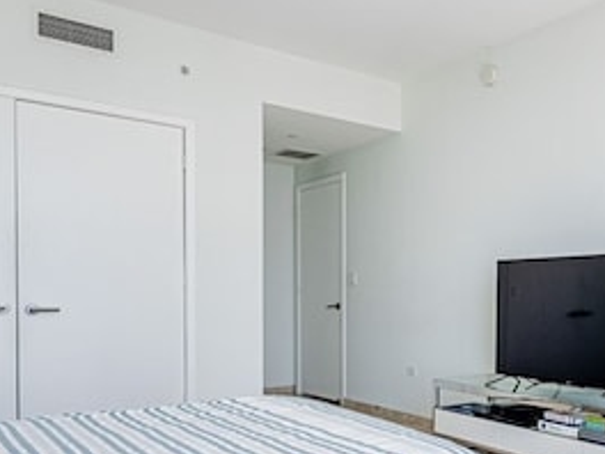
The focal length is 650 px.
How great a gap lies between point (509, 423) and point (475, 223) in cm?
156

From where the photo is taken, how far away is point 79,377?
414 cm

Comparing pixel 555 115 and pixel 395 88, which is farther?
pixel 395 88

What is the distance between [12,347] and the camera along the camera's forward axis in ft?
13.1

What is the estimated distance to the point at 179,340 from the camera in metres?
4.39

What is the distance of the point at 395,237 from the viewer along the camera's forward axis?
527 centimetres

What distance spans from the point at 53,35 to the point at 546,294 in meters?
3.11

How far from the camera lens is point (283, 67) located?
4.88 meters

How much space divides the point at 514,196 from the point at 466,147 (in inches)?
24.7

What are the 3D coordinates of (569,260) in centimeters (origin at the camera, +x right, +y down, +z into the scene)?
(146, 17, 334)

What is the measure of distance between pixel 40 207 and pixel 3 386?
997mm

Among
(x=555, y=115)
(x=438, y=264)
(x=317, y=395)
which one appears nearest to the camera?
(x=555, y=115)

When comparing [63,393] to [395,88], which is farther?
[395,88]

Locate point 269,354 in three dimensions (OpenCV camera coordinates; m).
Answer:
(-0.28, 1.27, 6.56)

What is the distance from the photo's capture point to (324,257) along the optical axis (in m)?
6.20

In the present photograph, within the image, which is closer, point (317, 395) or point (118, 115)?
point (118, 115)

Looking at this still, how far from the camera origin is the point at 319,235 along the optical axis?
6290mm

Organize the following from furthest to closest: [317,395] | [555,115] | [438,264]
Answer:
1. [317,395]
2. [438,264]
3. [555,115]

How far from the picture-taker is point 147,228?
173 inches

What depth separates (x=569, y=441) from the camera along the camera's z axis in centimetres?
298

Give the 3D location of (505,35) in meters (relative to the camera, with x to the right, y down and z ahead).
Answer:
(1.34, -1.25, 4.22)

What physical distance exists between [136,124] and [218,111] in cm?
53

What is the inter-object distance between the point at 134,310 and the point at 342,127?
2.09 metres
